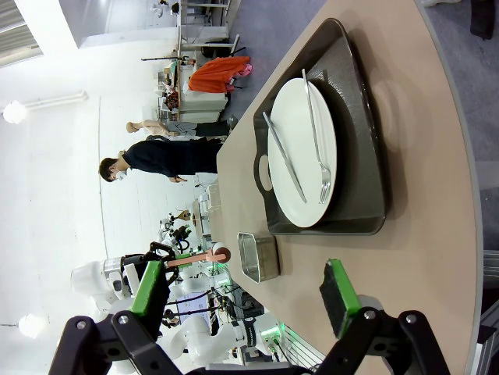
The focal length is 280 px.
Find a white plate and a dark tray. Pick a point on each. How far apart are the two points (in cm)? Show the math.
White plate: pixel (290, 116), depth ~ 51.1 cm
Dark tray: pixel (355, 211), depth ~ 37.6 cm
Gap in the image plane ~ 18.3 cm
Depth gap = 51.1 - 37.6 = 13.5 cm
Distance = sqrt(gap in the image plane**2 + depth gap**2) = sqrt(18.3**2 + 13.5**2) = 22.7 cm
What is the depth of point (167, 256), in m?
0.71
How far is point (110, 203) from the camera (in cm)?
415.5
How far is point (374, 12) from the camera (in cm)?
28.1
